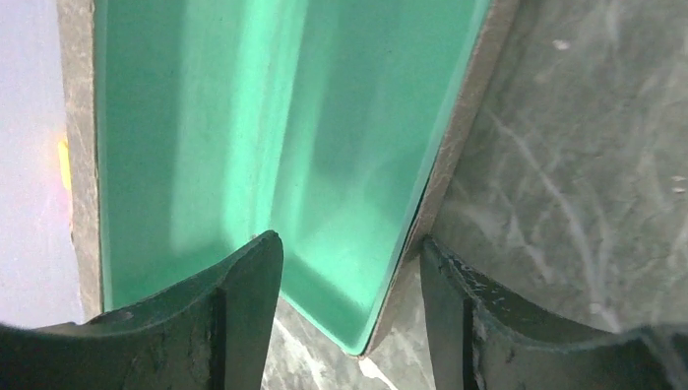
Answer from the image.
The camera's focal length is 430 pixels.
The camera depth at the spot at (198, 342) is 3.0 inches.
The camera depth at the spot at (407, 97) is 5.3 inches.
The camera depth at the spot at (553, 19) is 4.2 inches.
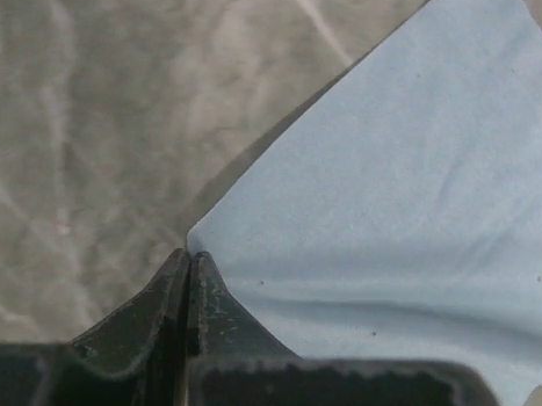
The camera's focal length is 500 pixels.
The camera depth at the spot at (342, 335) is 6.3 inches.
The camera depth at the spot at (115, 201) is 5.7 inches.
The camera depth at the spot at (76, 232) is 5.7 inches.
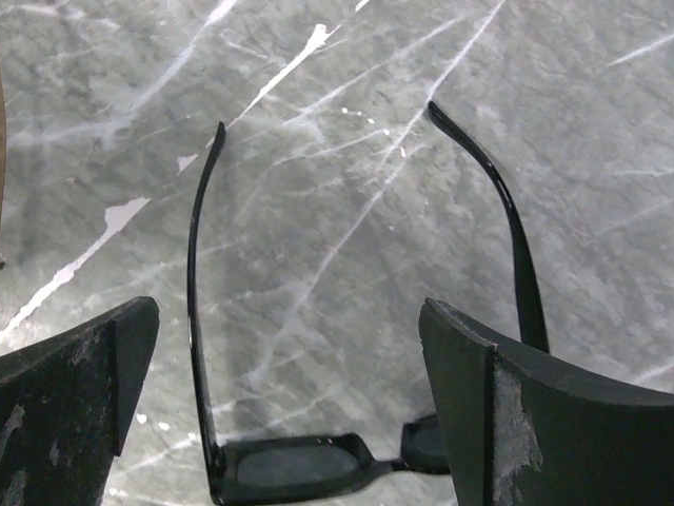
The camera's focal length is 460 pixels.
The camera depth at the spot at (571, 370) is 3.5 inches.
The camera depth at the spot at (368, 331) is 8.5 inches.
The camera depth at the spot at (257, 59) is 8.0 inches.
